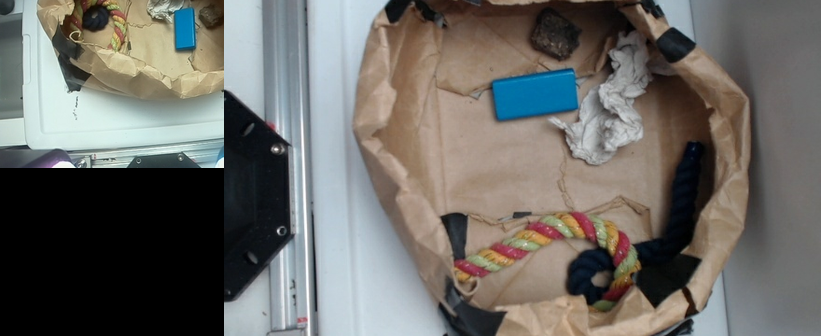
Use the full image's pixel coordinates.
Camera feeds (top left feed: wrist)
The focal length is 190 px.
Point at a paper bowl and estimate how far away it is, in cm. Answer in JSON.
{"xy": [138, 76], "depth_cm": 18.9}
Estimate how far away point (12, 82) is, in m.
0.293
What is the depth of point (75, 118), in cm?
28.6
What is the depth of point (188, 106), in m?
0.285
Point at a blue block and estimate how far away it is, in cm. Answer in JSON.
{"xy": [184, 29], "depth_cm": 28.1}
